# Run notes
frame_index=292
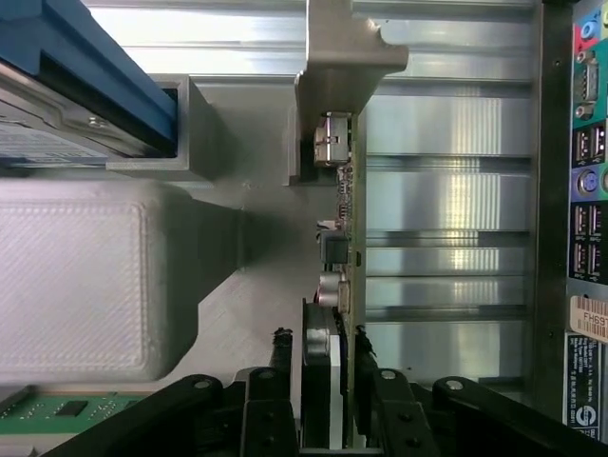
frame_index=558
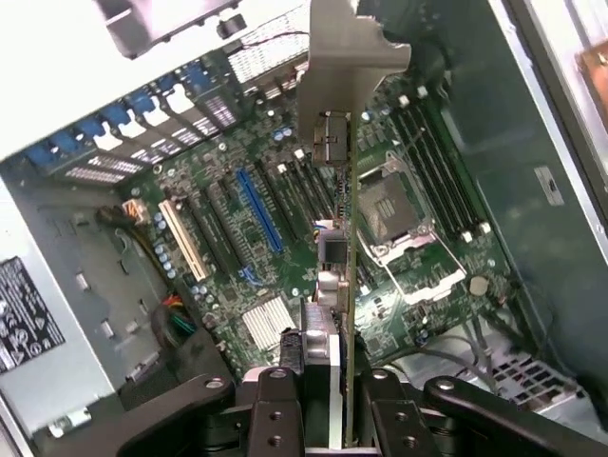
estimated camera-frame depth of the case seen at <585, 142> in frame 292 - 17.1 cm
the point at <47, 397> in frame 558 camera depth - 24.2 cm
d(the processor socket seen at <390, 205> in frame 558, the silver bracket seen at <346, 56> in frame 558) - 29.8 cm
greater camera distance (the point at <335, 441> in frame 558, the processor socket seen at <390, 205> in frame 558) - The processor socket seen at <390, 205> in frame 558
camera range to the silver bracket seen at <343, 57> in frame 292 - 6.9 cm
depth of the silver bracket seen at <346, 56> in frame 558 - 9.2 cm
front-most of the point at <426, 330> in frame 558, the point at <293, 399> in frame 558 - The point at <293, 399> in frame 558
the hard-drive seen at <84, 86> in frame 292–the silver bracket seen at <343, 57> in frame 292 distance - 6.3 cm
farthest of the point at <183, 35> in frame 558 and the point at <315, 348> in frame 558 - The point at <183, 35> in frame 558
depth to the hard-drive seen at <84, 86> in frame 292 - 8.9 cm
